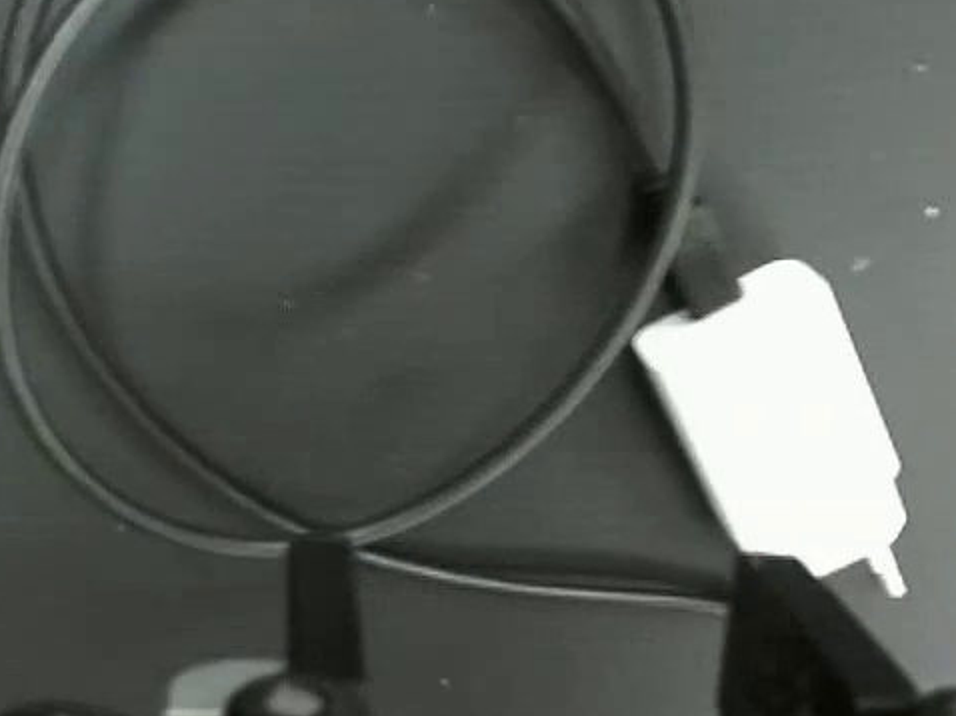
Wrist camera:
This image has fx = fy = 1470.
1. What's the camera depth reading for the plug? (in mm) Return JSON.
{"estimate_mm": 318}
2. Tell me how wide the plug is. (in mm) Return JSON.
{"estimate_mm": 41}
